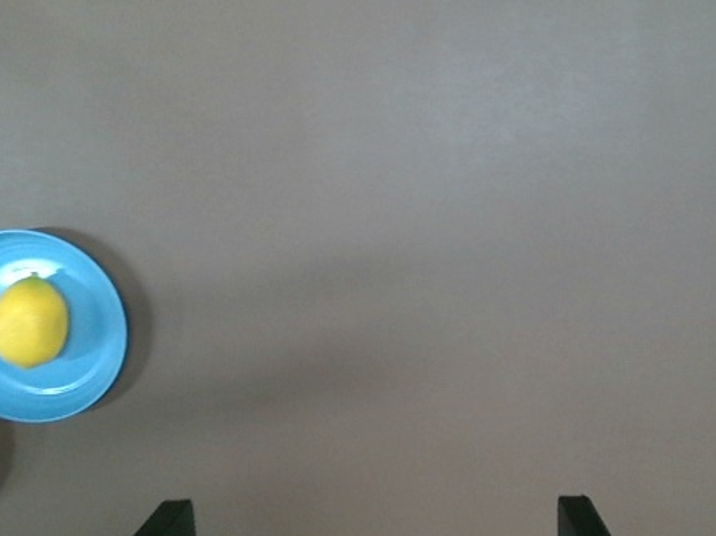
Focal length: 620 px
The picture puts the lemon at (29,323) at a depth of 62.1 centimetres.
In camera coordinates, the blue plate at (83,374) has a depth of 67.7 centimetres.
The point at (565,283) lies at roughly 62.6 centimetres from the camera.
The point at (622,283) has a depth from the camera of 62.0 centimetres.
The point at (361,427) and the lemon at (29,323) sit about 34.5 centimetres from each other.
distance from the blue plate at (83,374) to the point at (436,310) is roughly 38.0 centimetres
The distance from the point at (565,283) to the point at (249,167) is 34.7 centimetres.
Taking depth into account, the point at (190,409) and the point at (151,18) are 40.4 centimetres apart.
